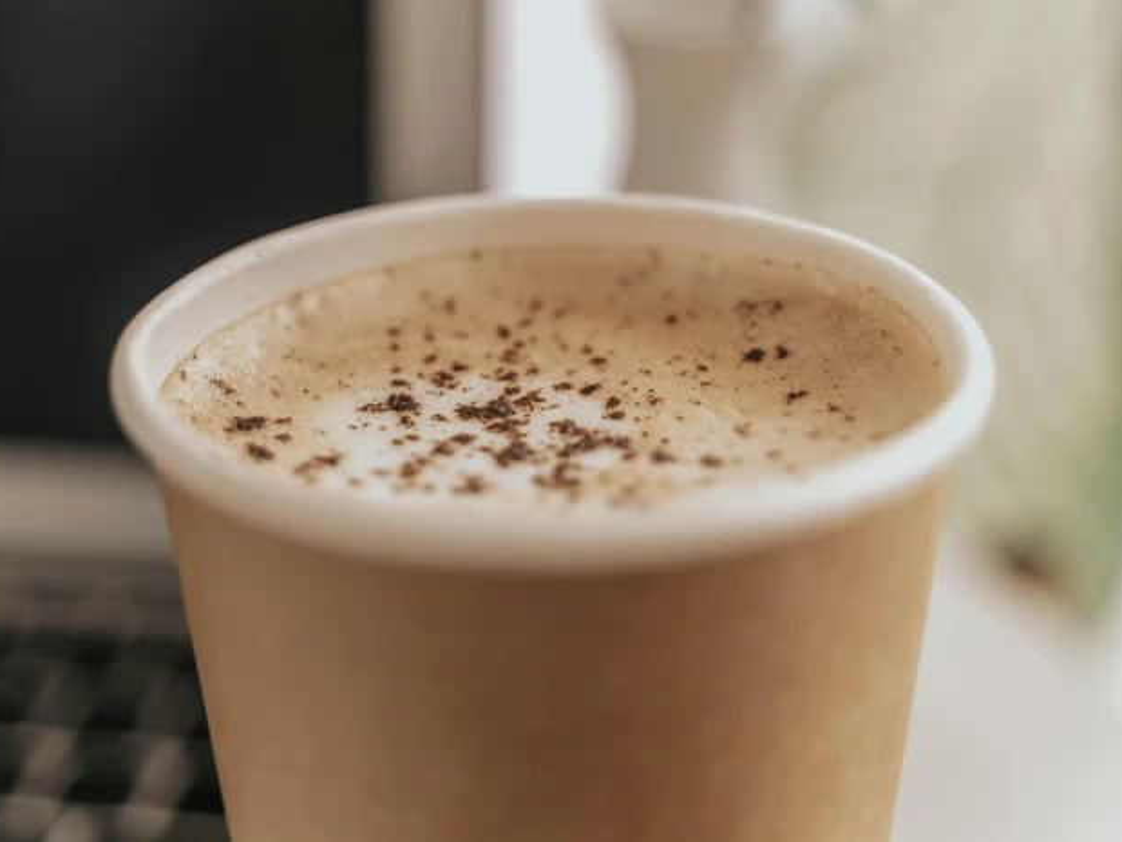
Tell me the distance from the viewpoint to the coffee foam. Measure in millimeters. 213 mm
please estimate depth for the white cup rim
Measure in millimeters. 158 mm
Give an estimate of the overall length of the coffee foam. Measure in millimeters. 83 mm
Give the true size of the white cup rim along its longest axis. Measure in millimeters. 77 mm
